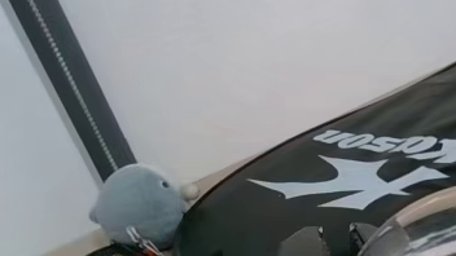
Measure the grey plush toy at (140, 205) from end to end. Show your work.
Real size ~ 6.0 cm
Edge pixels: (124, 242), (155, 171)
Apparent size = sqrt((155 - 124)**2 + (242 - 171)**2) = 77 px
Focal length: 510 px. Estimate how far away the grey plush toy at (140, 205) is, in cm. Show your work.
Depth = focal length * real size / apparent size = 510 * 6.0 / 77 = 39.7 cm
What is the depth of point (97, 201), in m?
0.41
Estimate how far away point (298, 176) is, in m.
0.40
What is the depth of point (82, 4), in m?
0.61
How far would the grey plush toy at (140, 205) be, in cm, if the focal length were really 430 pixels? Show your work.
Depth = focal length * real size / apparent size = 430 * 6.0 / 77 = 33.5 cm
